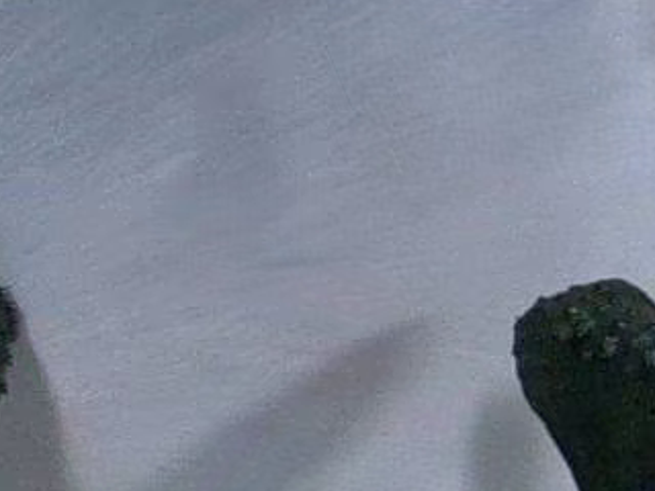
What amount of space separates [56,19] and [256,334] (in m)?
0.056

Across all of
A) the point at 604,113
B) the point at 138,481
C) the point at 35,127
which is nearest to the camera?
the point at 35,127

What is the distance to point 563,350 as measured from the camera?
0.327 feet

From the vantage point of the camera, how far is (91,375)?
0.379ft

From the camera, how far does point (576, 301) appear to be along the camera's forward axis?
0.331 feet

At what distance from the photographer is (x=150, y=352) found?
11.7cm

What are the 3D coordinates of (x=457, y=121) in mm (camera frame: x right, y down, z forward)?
(16, -15, 109)

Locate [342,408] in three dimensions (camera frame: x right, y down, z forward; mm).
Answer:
(2, 27, 139)

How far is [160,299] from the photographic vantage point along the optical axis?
0.111 m

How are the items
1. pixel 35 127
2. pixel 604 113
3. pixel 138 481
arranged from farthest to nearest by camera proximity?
pixel 138 481 > pixel 604 113 > pixel 35 127

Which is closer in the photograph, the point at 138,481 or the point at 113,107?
the point at 113,107

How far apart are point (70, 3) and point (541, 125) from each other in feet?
0.206

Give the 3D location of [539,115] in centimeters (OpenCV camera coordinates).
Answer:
(2.7, -1.6, 11.3)

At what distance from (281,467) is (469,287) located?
45 mm

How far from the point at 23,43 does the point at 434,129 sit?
0.169 ft

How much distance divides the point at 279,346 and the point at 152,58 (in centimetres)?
5.2

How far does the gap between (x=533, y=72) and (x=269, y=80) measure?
3.4 centimetres

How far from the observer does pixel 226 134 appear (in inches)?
3.87

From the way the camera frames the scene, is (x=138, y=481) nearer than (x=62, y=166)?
No

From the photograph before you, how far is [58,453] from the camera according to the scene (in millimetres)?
125

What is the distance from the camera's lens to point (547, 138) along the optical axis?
11.6 cm

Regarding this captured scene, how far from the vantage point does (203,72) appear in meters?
0.092

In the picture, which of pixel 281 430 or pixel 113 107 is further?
pixel 281 430
